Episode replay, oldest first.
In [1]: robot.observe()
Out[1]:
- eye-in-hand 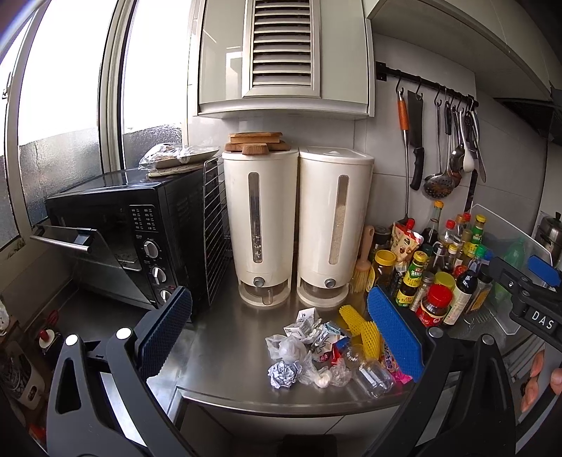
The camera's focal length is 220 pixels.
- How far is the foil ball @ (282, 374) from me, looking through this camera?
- By my estimate, the foil ball @ (282, 374) is 0.328 metres from the camera.
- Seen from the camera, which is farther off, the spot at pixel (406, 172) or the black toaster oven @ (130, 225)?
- Of the spot at pixel (406, 172) and the black toaster oven @ (130, 225), the one sitting further away is the spot at pixel (406, 172).
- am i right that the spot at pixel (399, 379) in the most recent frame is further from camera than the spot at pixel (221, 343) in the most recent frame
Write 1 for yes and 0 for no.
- 0
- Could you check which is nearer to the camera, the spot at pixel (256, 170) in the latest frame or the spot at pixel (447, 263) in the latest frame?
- Weighing the spot at pixel (256, 170) in the latest frame against the spot at pixel (447, 263) in the latest frame for camera distance, the nearer is the spot at pixel (256, 170) in the latest frame.
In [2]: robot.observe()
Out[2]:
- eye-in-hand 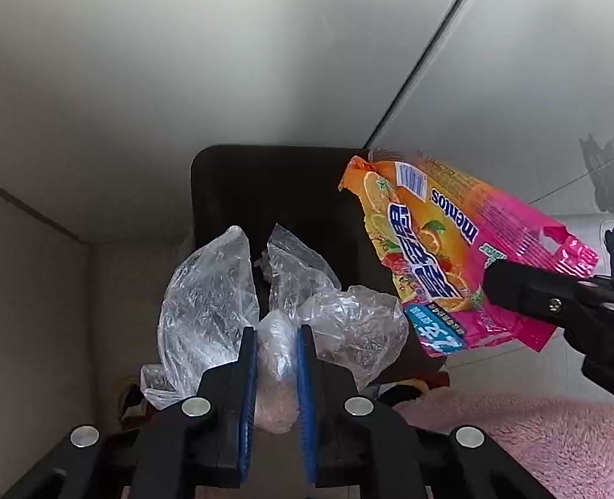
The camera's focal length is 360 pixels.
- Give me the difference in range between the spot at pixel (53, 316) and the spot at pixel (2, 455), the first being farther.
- In this image, the spot at pixel (53, 316) is behind the spot at pixel (2, 455) by roughly 0.161 metres.
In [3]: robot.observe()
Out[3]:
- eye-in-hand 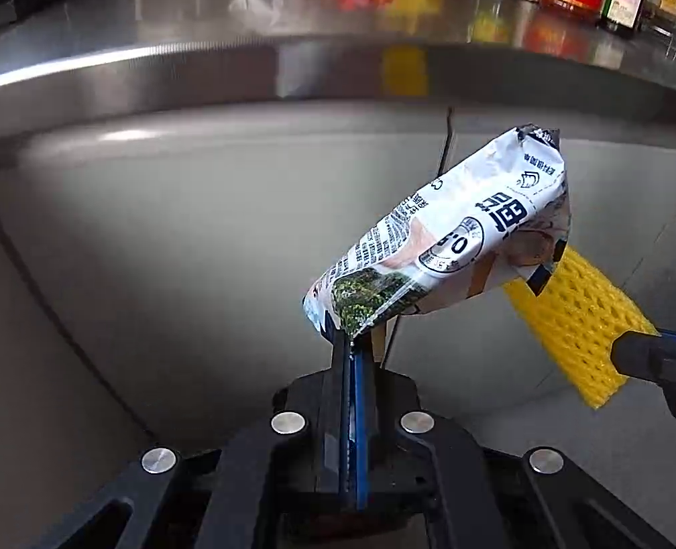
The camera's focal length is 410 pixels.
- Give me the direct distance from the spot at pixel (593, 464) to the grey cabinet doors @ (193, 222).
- As the crow flies, the spot at pixel (593, 464) to the grey cabinet doors @ (193, 222) is 0.996 metres.
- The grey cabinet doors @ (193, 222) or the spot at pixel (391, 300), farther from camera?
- As for the grey cabinet doors @ (193, 222) and the spot at pixel (391, 300), the farther away is the grey cabinet doors @ (193, 222).
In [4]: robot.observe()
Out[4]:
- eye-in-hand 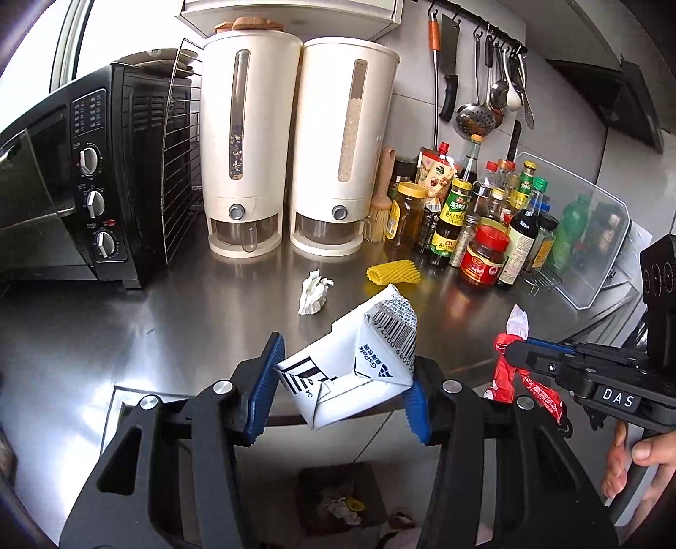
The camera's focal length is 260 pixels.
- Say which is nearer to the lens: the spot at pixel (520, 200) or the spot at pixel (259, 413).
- In the depth comparison of the spot at pixel (520, 200) and the spot at pixel (259, 413), the closer one is the spot at pixel (259, 413).
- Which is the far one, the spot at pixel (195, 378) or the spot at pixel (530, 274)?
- When the spot at pixel (195, 378) and the spot at pixel (530, 274) are compared by camera distance, the farther is the spot at pixel (530, 274).
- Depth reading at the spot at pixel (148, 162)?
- Seen from the camera, the spot at pixel (148, 162) lies at a depth of 0.308 metres.
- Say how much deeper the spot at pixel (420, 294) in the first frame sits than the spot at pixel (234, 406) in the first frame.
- The difference in camera distance, the spot at pixel (420, 294) in the first frame minus the spot at pixel (234, 406) in the first frame, is 0.178 metres.
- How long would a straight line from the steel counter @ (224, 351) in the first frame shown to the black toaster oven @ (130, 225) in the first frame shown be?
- Taking depth into account, the steel counter @ (224, 351) in the first frame shown and the black toaster oven @ (130, 225) in the first frame shown are 0.338 metres apart.
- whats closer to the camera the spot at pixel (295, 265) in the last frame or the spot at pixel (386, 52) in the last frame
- Looking at the spot at pixel (295, 265) in the last frame and the spot at pixel (386, 52) in the last frame, what sits nearer the lens is the spot at pixel (386, 52) in the last frame.
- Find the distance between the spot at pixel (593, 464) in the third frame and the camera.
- The camera depth at the spot at pixel (593, 464) in the third frame is 0.776 metres.
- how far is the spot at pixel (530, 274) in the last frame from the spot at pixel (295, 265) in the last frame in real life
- Between the spot at pixel (295, 265) in the last frame and the spot at pixel (530, 274) in the last frame, the distance is 0.504 metres.
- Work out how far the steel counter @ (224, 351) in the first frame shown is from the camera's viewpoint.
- The steel counter @ (224, 351) in the first frame shown is at a depth of 0.414 metres.
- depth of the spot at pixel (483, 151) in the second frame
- Along the camera's viewing axis, the spot at pixel (483, 151) in the second frame is 0.329 metres out.
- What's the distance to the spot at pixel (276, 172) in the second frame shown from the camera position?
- In camera coordinates, the spot at pixel (276, 172) in the second frame shown has a depth of 0.315 metres.
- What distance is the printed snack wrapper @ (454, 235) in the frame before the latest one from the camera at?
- The printed snack wrapper @ (454, 235) in the frame before the latest one lies at roughly 0.099 metres from the camera.
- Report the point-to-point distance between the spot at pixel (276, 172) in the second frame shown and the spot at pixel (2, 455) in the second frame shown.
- The segment joining the spot at pixel (276, 172) in the second frame shown and the spot at pixel (2, 455) in the second frame shown has a length of 0.406 metres.
